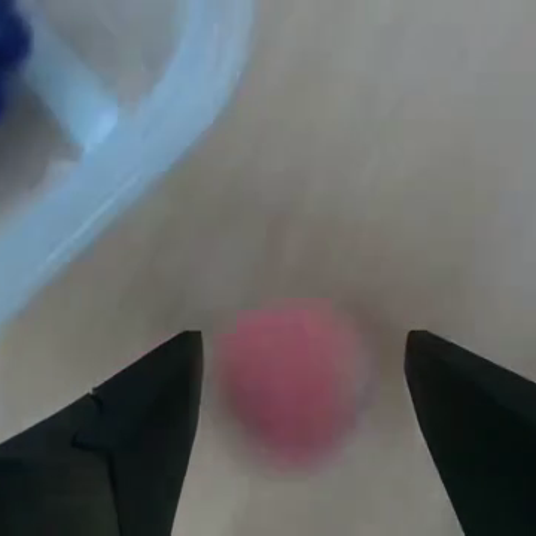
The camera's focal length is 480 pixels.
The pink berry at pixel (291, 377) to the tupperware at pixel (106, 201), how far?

64 mm

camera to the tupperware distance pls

119 mm

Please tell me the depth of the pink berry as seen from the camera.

122 mm

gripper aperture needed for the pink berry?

35 mm

